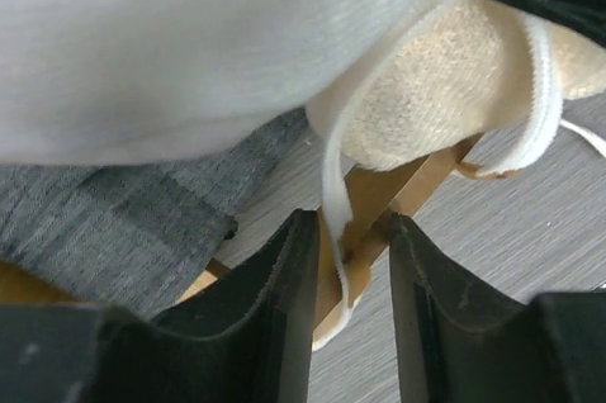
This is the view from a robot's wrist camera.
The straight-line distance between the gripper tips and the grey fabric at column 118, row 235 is 7.5 centimeters.
